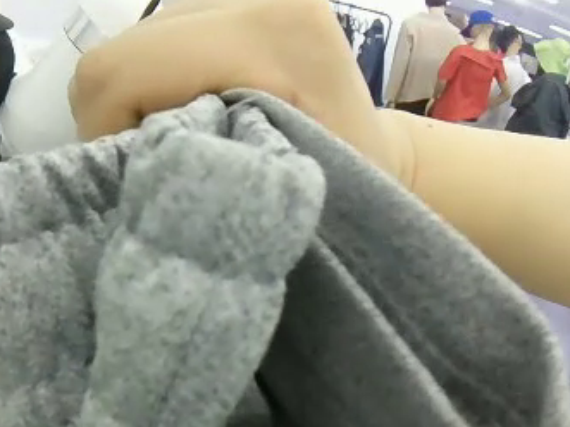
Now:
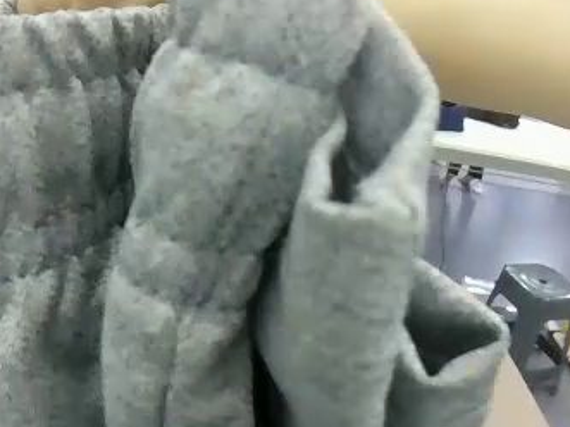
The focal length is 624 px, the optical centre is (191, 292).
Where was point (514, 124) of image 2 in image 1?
hidden
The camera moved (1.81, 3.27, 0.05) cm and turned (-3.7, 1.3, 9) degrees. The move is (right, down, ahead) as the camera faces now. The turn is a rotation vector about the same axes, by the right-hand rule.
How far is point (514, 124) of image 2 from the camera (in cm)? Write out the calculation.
Match in image 1: hidden, so can't triangulate
Estimated depth ~ 194.5 cm
